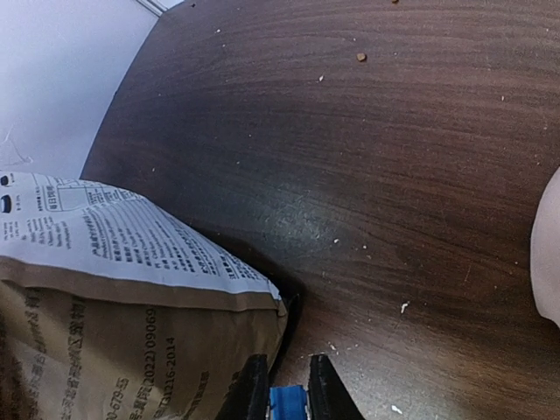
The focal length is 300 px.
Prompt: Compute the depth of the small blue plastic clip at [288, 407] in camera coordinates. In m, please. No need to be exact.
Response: 0.09

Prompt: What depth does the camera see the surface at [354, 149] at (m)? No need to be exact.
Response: 0.22

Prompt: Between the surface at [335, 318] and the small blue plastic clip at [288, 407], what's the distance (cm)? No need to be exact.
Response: 11

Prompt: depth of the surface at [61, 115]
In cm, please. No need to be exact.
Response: 56

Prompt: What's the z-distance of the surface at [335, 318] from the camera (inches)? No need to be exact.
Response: 8

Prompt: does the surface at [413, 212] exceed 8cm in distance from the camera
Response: yes

